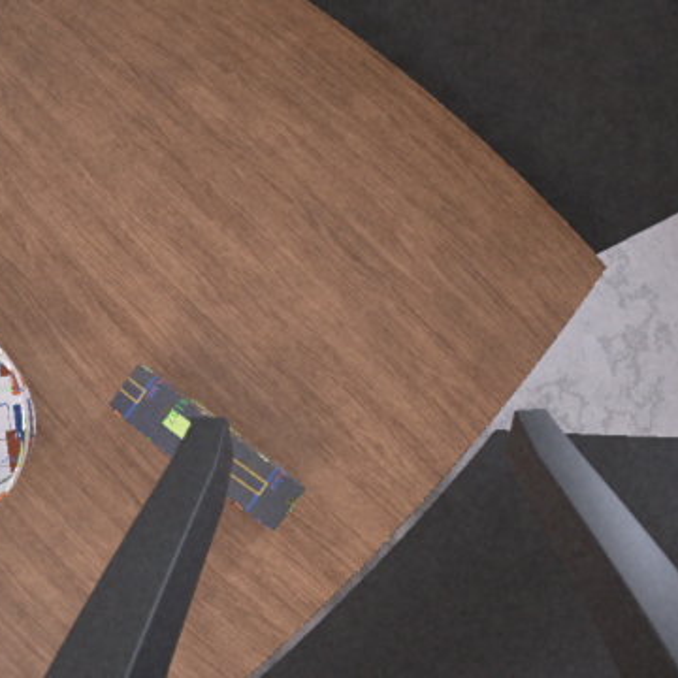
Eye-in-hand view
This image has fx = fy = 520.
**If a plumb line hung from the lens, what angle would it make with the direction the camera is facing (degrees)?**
11

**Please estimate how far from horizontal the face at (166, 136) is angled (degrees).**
0

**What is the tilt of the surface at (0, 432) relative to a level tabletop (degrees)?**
0

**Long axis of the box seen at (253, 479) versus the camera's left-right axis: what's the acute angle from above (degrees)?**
36

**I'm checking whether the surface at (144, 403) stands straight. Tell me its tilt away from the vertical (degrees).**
90

